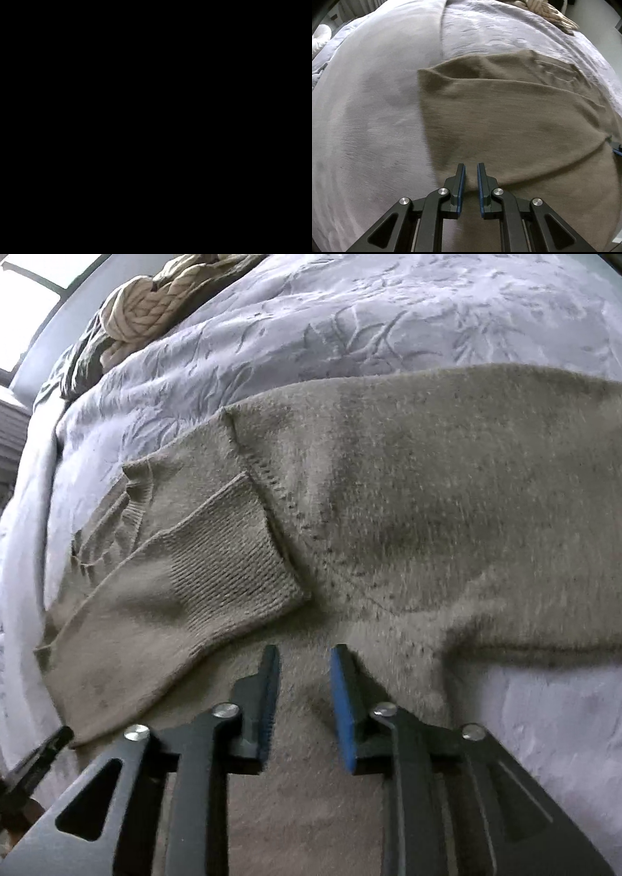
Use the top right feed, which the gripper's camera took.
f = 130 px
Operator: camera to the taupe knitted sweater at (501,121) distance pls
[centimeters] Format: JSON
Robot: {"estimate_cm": 14.1}
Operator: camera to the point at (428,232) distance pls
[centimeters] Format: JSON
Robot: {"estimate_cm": 4.2}
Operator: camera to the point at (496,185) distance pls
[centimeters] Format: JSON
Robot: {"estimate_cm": 8.1}
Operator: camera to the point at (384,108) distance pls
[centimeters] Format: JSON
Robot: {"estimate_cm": 14.6}
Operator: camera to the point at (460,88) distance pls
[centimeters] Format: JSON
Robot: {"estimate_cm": 15.6}
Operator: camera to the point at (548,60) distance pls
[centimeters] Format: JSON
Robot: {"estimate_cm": 17.6}
